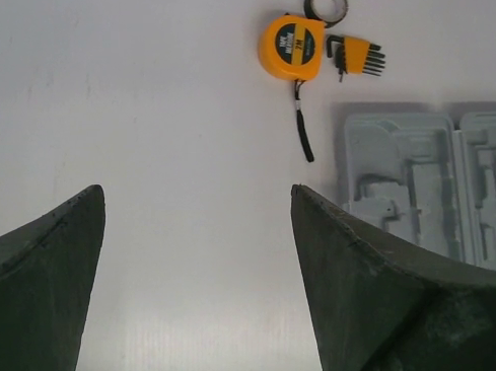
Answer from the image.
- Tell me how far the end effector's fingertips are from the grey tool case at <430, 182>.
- 32.8 centimetres.
